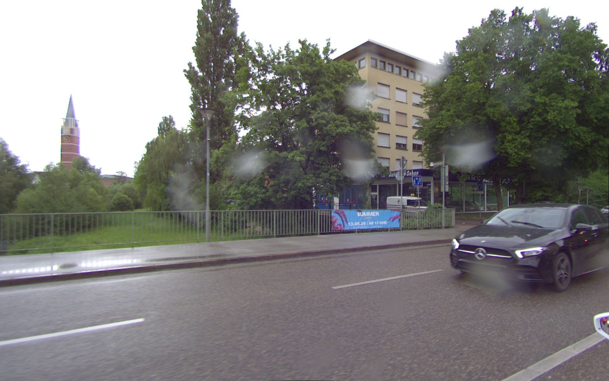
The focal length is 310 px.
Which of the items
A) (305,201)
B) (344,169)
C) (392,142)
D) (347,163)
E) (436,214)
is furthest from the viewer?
(392,142)

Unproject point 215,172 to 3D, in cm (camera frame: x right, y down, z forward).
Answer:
(-1400, -294, 4764)

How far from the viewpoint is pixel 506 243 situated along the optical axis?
18.6 feet

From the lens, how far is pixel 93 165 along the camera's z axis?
68137 mm

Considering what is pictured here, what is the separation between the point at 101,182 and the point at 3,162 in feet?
62.9

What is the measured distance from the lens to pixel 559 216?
22.0 ft

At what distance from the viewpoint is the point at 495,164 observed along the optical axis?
26.8m

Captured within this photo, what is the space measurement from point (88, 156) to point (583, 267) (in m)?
83.8

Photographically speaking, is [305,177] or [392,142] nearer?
[305,177]

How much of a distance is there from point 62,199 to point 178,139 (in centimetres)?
1744

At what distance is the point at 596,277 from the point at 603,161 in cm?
2118

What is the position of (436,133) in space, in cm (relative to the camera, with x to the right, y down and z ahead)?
(1095, -483, 2642)

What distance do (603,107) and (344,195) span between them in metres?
23.8

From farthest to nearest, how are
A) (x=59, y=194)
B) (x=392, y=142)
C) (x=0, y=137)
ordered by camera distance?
(x=0, y=137), (x=59, y=194), (x=392, y=142)

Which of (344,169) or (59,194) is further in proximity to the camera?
(59,194)

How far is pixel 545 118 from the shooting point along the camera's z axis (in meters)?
19.0

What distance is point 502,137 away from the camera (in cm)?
2182

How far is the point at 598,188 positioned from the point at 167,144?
201 ft

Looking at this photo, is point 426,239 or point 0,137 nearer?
point 426,239

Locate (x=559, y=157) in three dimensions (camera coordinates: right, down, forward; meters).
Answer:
(18.08, -2.40, 22.35)

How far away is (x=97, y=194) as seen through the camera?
54884mm

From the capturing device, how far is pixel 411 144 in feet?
136

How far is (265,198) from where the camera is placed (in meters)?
19.9
